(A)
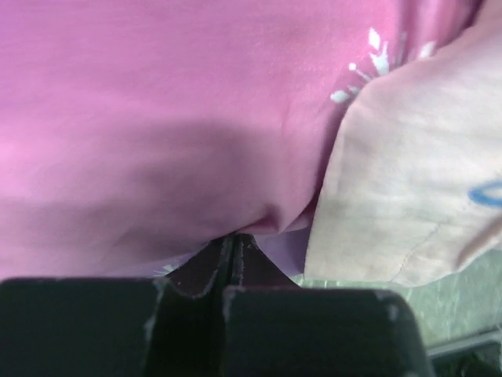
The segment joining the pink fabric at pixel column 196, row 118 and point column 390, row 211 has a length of 106 mm.
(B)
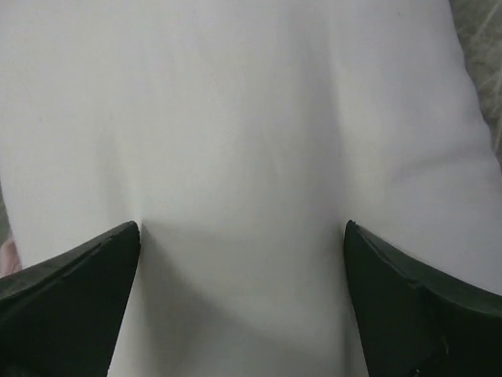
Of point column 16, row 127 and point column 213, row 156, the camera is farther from point column 16, row 127.
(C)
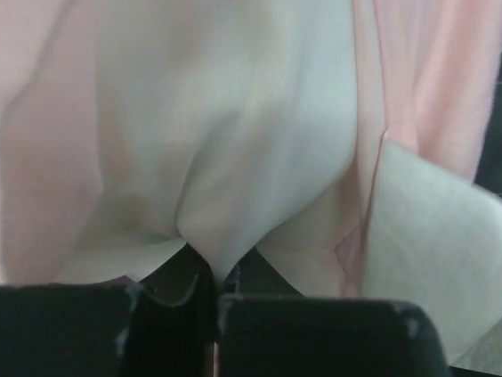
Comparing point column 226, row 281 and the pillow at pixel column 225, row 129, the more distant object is the pillow at pixel column 225, row 129.
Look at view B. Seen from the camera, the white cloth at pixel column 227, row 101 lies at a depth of 155 mm.
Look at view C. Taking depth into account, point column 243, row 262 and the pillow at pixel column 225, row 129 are 49 mm apart.
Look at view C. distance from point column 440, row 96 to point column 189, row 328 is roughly 156 mm
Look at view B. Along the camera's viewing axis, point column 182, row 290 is 150 mm out.
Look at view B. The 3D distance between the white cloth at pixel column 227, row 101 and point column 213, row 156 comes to 24 mm.
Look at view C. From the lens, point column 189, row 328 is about 51 mm away.
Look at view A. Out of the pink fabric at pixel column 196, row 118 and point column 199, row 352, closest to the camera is point column 199, row 352.
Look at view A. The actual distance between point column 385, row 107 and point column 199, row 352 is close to 121 mm.
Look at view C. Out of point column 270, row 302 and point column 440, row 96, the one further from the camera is point column 440, row 96.
